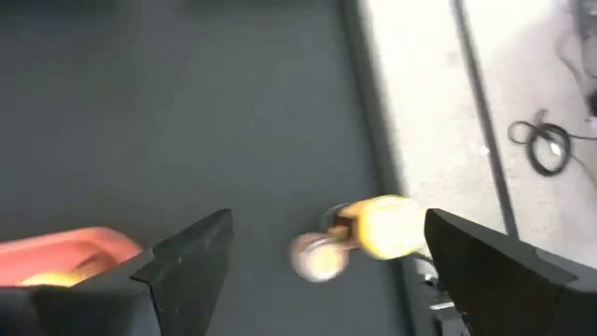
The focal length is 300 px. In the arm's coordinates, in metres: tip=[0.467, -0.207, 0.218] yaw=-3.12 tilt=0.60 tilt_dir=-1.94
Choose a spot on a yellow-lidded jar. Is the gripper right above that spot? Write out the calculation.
Yellow-lidded jar: pixel (387, 227)
Spot straight below the gripper: (257, 224)
Error right in the image ≈ 0.095 m
Error up in the image ≈ -0.002 m
Image right, in the arm's axes = (cos(yaw), sin(yaw)) = (cos(-3.12), sin(-3.12)) = (-1.000, -0.022)
Image up, in the arm's axes = (-sin(yaw), cos(yaw)) = (0.022, -1.000)
Move = error right * image right + error up * image up = 0.095 * (-1.000, -0.022) + (-0.002) * (0.022, -1.000) = (-0.095, 0.000) m
Target = tip + move = (0.467, -0.207) + (-0.095, 0.000) = (0.372, -0.207) m
Length of the move = sqrt((-0.095)^2 + 0.000^2) = 0.095 m
Lined up (within 0.02 m)? 0.095 >= 0.02, so no
